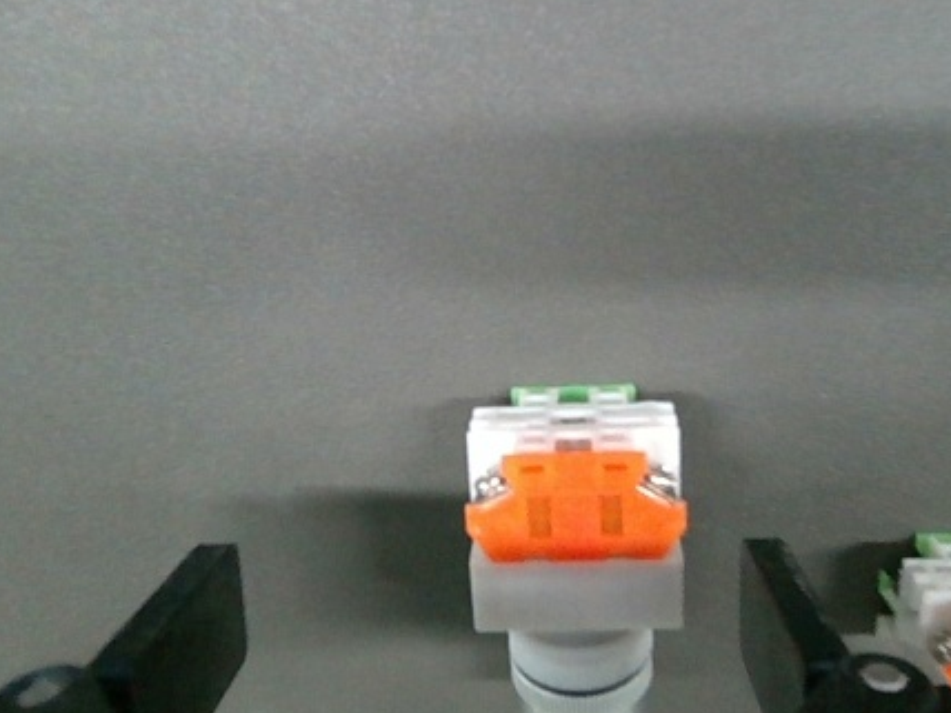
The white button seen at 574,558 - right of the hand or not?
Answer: Yes
